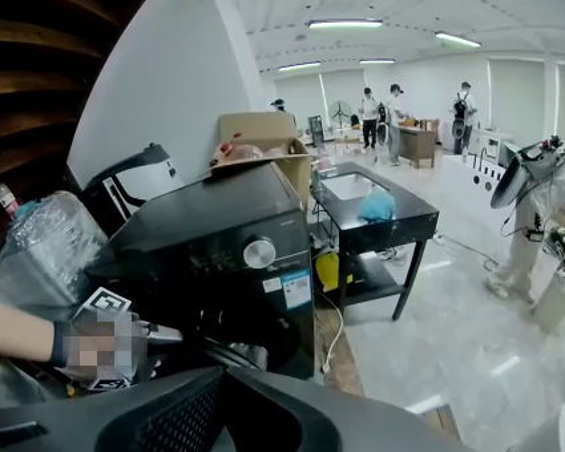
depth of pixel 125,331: 21 centimetres
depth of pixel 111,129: 125 centimetres
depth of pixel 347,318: 139 centimetres
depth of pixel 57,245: 47 centimetres
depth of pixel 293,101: 607 centimetres
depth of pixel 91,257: 62 centimetres
